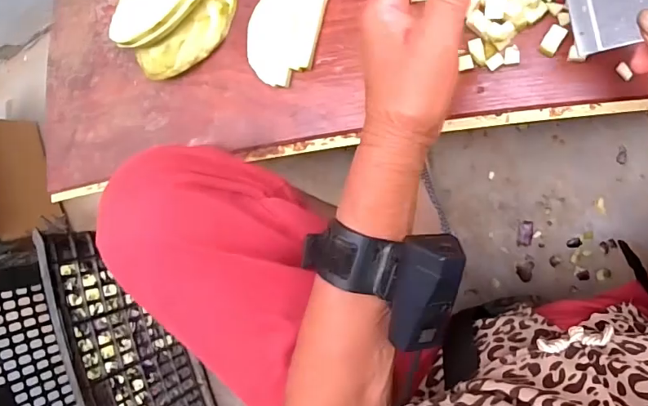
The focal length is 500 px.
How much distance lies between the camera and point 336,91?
1.342 feet

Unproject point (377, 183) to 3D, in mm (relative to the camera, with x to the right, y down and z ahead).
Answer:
(31, -11, 285)

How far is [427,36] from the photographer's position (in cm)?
25.6

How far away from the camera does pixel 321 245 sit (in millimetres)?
305

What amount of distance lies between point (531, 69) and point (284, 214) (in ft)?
0.715

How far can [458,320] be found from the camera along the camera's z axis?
1.374 ft

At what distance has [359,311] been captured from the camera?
301 mm

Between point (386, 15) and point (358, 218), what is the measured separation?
0.116 m

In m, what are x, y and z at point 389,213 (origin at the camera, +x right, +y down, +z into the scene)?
(0.038, 0.006, 0.290)

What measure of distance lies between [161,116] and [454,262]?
0.336 m

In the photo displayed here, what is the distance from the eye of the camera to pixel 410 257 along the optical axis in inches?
10.62

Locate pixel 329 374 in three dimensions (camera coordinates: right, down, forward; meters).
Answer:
(-0.001, 0.106, 0.305)

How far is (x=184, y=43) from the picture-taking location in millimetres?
429

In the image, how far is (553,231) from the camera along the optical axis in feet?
1.989

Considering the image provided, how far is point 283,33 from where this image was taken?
411 mm
